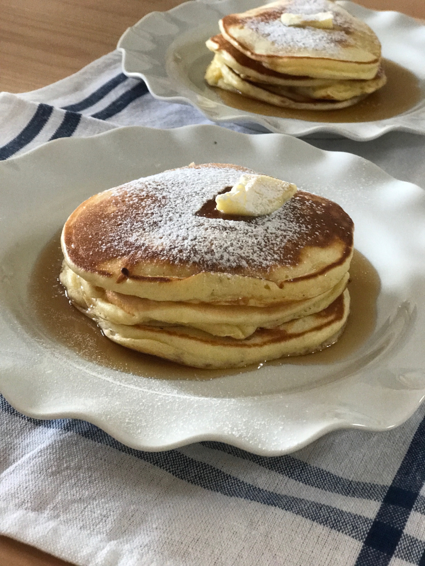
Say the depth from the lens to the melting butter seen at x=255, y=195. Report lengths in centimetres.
~39.2 cm

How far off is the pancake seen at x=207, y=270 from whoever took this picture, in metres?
~0.369 m

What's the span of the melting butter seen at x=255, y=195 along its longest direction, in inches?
~1.4 in

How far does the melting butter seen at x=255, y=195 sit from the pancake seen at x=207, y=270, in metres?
~0.044 m

